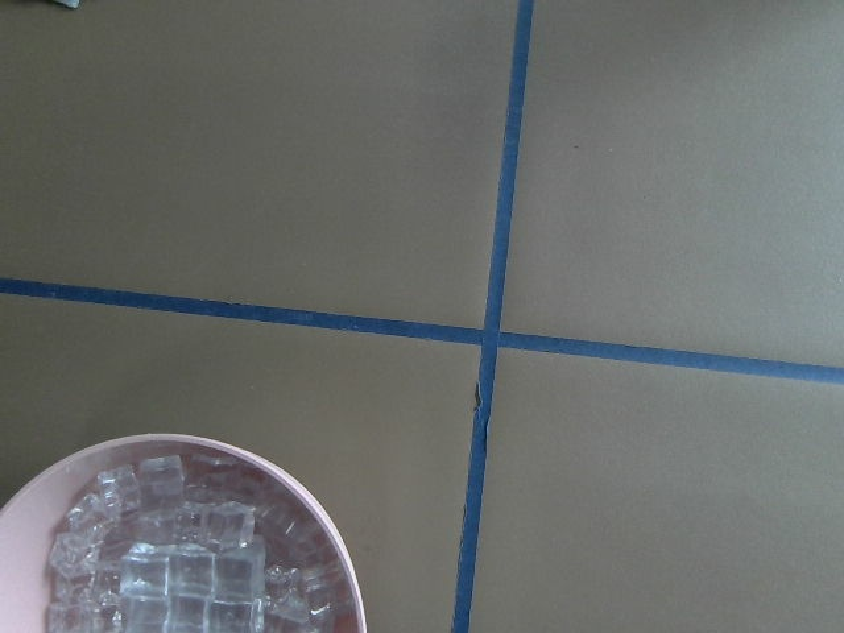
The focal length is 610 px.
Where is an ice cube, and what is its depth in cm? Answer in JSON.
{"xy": [160, 474], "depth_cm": 34.2}
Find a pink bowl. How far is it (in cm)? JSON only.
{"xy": [33, 513], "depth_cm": 31.5}
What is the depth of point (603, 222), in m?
0.401
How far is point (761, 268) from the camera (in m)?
0.396
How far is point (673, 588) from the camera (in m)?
0.379
